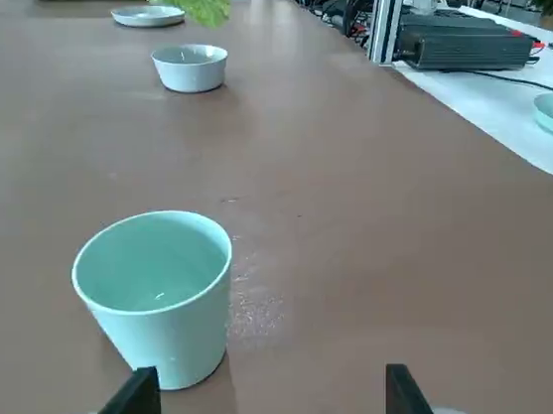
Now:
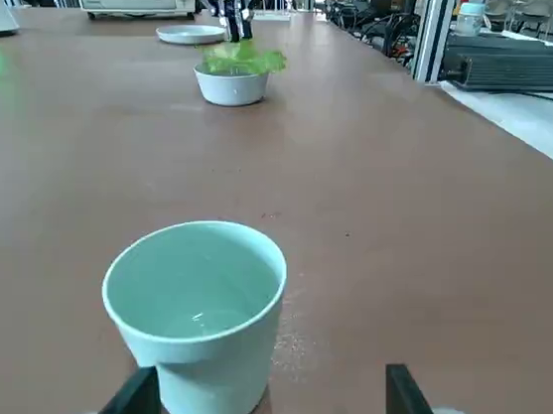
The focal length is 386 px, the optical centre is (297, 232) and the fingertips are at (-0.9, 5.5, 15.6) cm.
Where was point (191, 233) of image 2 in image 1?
[149, 223]
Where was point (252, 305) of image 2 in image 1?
[204, 281]
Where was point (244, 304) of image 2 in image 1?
[201, 282]
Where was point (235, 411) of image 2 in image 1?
[195, 373]
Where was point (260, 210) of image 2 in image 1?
[219, 196]
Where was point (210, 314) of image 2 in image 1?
[171, 292]
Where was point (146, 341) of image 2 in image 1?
[110, 313]
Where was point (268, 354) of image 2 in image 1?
[221, 323]
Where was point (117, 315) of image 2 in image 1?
[85, 294]
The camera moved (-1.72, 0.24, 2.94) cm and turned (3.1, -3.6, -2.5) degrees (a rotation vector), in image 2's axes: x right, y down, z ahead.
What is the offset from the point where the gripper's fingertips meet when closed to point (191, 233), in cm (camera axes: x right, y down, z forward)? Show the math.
Match in image 1: (149, 223)
Lens distortion: small
Corrected for the turn = (149, 223) rotated by (-3.1, 3.6, 2.5) degrees = (176, 238)
Shift in x = 176 - 191 = -15 px
Pixels from centre = 176 - 297 = -121 px
Depth = (focal length · move right - pixels from centre · move ahead) / shift = (386 · (-1.72) - (-121) · 2.94) / (-15) = (-663.92 - (-355.74)) / (-15) = -308.18 / (-15) = 20.5 cm
Right of the camera = (x - centre x) · depth / focal length = (191 - 297) · 20.5 / 386 = -5.6 cm
Down from the camera = (y - centre y) · depth / focal length = (233 - 232) · 20.5 / 386 = 0.1 cm
Offset = (right, down, depth) - fingertips = (-5.6, 0.1, 20.5) - (-0.9, 5.5, 15.6) = (-4.7, -5.4, 4.9) cm
If I closed now, would that point be between the fingertips? no
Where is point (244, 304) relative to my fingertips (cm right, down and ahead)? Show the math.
Match in image 1: (201, 282)
Lens distortion: small
Corrected for the turn = (201, 282) rotated by (-3.1, 3.6, 2.5) degrees = (223, 299)
Shift in x = 223 - 244 = -21 px
Pixels from centre = 223 - 297 = -74 px
Depth = (focal length · move right - pixels from centre · move ahead) / shift = (386 · (-1.72) - (-74) · 2.94) / (-21) = (-663.92 - (-217.56)) / (-21) = -446.36 / (-21) = 21.3 cm
Right of the camera = (x - centre x) · depth / focal length = (244 - 297) · 21.3 / 386 = -2.9 cm
Down from the camera = (y - centre y) · depth / focal length = (304 - 232) · 21.3 / 386 = 4.0 cm
Offset = (right, down, depth) - fingertips = (-2.9, 4.0, 21.3) - (-0.9, 5.5, 15.6) = (-2.0, -1.5, 5.7) cm
If I closed now, would that point be between the fingertips? no
